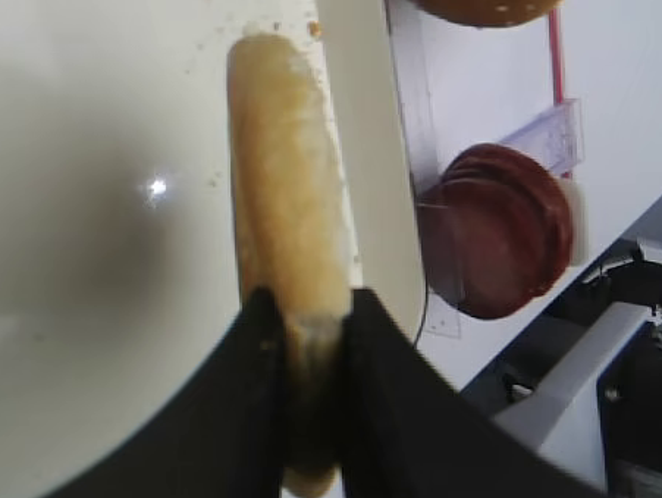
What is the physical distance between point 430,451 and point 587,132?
16.06 inches

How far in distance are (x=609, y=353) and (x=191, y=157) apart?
0.320 meters

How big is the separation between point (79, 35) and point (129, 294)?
74 millimetres

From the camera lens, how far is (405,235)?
0.277 metres

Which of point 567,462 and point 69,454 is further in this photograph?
point 567,462

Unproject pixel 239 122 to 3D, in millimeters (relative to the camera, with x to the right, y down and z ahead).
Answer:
(-15, -20, 114)

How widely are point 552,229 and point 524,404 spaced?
0.178 m

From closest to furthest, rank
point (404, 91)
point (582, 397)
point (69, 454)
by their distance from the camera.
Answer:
point (69, 454), point (404, 91), point (582, 397)

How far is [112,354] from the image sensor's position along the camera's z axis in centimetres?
20.7

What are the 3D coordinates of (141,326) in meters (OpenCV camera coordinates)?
(-0.056, 0.023, 0.214)

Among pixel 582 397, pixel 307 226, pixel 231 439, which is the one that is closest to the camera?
pixel 231 439

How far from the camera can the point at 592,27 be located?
1.417 feet

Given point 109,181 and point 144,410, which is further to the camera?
point 144,410

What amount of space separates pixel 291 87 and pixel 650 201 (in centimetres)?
49.3

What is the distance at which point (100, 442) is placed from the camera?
209 mm

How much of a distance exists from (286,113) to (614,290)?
108.6 cm

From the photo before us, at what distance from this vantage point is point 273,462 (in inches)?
3.80

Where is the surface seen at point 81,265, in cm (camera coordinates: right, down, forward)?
(-6.8, 0.4, 19.6)

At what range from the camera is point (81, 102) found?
0.189 metres

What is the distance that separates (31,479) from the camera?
7.68 inches

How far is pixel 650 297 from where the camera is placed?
1069 millimetres

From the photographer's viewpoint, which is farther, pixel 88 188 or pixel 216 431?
pixel 88 188

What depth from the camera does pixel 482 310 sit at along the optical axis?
0.948 feet
